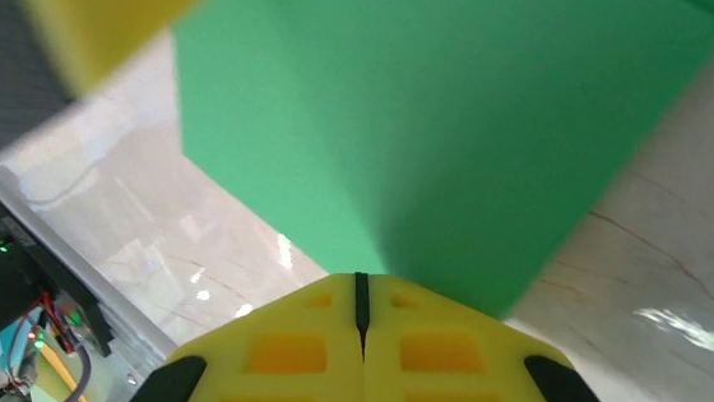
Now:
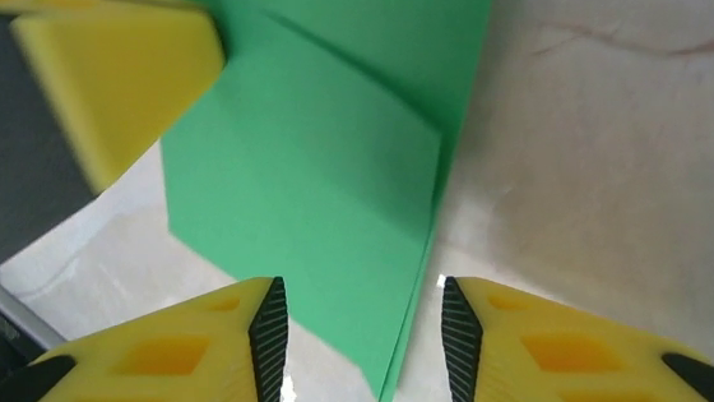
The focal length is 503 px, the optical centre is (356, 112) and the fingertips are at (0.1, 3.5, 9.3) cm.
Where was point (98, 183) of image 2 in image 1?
[76, 82]
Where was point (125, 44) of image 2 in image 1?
out of view
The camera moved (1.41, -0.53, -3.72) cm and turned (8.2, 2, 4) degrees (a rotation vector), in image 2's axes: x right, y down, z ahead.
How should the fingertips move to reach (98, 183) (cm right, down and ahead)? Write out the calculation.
In image 1: (76, 82)
Lens distortion: small
Corrected for the turn = (76, 82) rotated by (-8.2, -2, -4) degrees = (52, 175)
Disparity in x = 52 - 98 = -46 px
Pixels from centre = 52 - 356 = -304 px
Depth = (focal length × move right - pixels from centre × move ahead) / disparity = (503 × 1.41 - (-304) × (-3.72)) / (-46) = (709.23 - 1130.88) / (-46) = -421.65 / (-46) = 9.2 cm
Right of the camera = (x - centre x) × depth / focal length = (98 - 356) × 9.2 / 503 = -4.7 cm
Down from the camera = (y - centre y) × depth / focal length = (183 - 112) × 9.2 / 503 = 1.3 cm
From the fingertips = (right, down, depth) - fingertips = (-4.7, 1.3, 9.2) - (0.1, 3.5, 9.3) = (-4.8, -2.2, -0.1) cm
Between the fingers? no
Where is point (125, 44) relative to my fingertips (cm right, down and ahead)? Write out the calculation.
In image 1: out of view, so can't triangulate
Depth by eye ≈ 9.4 cm
Right of the camera = (x - centre x) × depth / focal length = (125 - 356) × 9.4 / 503 = -4.3 cm
Down from the camera = (y - centre y) × depth / focal length = (44 - 112) × 9.4 / 503 = -1.3 cm
From the fingertips = (right, down, depth) - fingertips = (-4.3, -1.3, 9.4) - (0.1, 3.5, 9.3) = (-4.4, -4.8, 0.1) cm
Between the fingers? no
